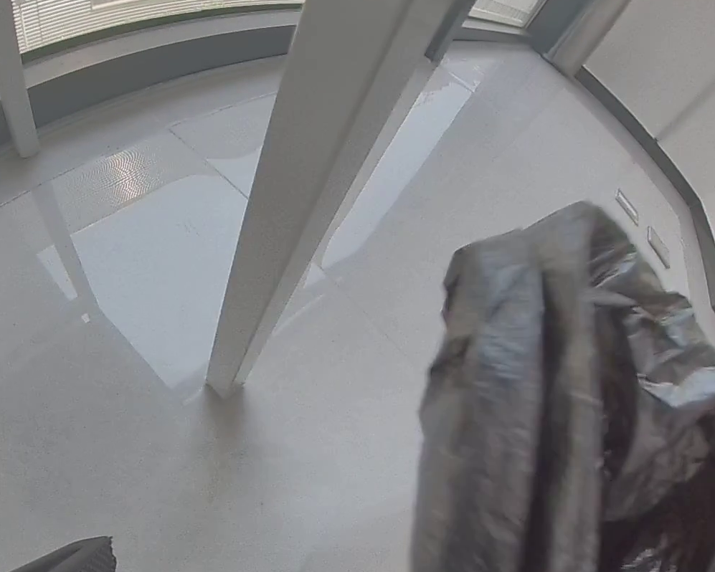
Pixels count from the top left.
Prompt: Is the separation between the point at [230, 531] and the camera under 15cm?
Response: no

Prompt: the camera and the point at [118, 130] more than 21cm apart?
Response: yes

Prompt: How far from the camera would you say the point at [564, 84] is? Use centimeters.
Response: 174.4

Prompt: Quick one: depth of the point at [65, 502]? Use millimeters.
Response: 184

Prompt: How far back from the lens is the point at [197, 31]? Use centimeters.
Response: 48.6

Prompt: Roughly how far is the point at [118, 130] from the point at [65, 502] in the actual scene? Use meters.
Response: 0.427

